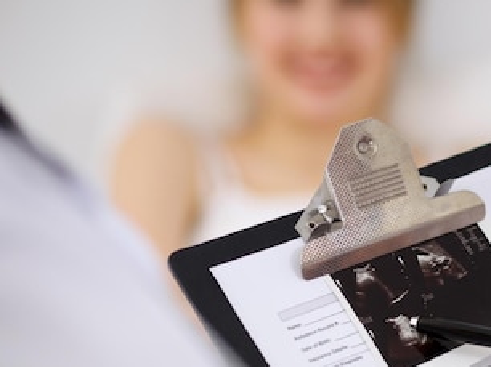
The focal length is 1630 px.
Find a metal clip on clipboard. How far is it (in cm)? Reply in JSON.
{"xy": [376, 202], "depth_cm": 87.4}
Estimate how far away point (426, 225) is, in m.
0.883
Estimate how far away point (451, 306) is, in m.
0.861
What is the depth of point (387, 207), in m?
0.877
